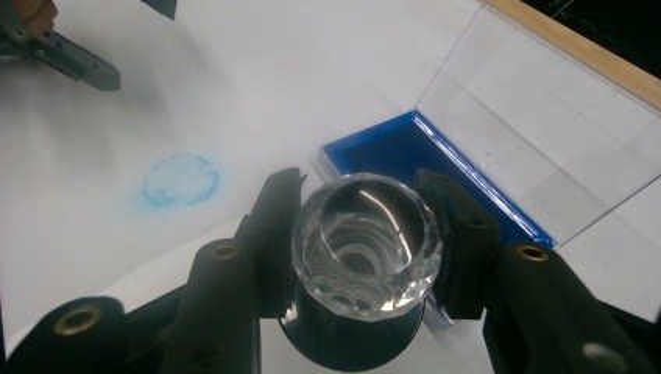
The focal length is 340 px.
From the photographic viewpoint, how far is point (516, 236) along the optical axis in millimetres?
201

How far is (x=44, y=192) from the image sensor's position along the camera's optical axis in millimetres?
215

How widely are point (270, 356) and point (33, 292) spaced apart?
132mm

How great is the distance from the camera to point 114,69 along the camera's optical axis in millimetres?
199

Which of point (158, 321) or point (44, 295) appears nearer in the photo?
point (158, 321)

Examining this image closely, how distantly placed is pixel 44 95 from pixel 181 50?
0.371 ft

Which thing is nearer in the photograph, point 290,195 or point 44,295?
point 290,195

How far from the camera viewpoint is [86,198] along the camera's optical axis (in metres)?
0.214

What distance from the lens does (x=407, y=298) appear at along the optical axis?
81 millimetres

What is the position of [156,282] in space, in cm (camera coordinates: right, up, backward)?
(-9.6, -5.3, -18.7)

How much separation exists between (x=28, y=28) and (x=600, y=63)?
51.3 cm

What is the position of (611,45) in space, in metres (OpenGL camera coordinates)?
(1.264, 0.636, -1.502)

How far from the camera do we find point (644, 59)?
1389mm

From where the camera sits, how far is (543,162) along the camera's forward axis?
0.261 meters

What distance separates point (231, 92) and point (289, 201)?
0.727ft

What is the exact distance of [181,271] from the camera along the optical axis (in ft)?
0.628

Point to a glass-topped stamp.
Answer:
[364, 229]
